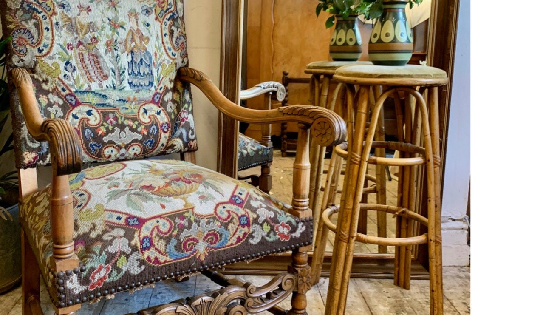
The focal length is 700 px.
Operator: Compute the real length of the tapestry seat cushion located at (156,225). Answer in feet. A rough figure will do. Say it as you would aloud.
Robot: two feet
